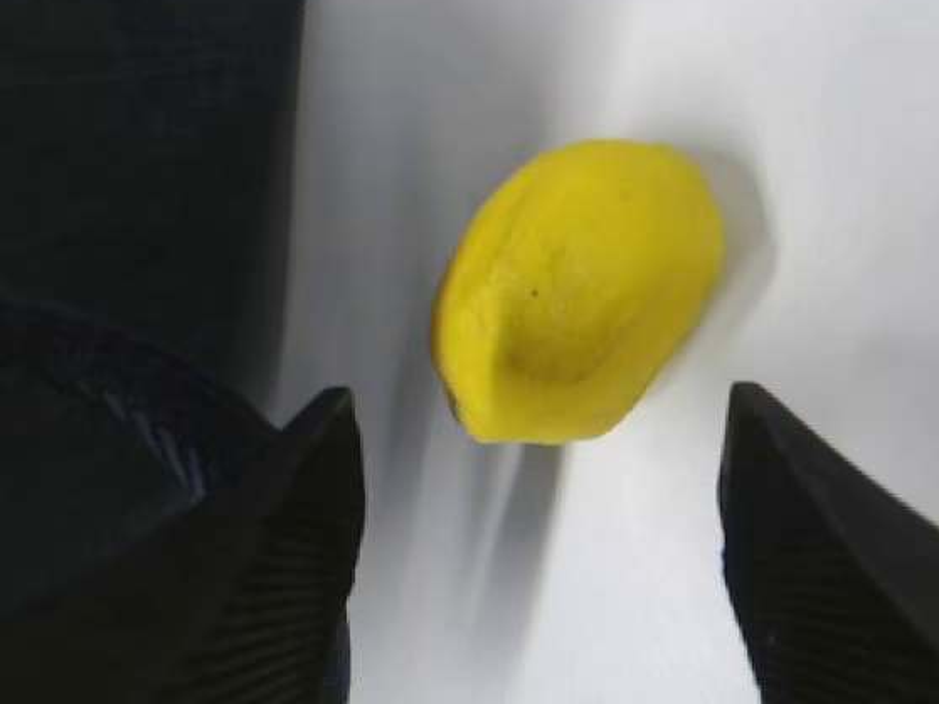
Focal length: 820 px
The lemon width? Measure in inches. 2.6
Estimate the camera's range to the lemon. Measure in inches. 5.5
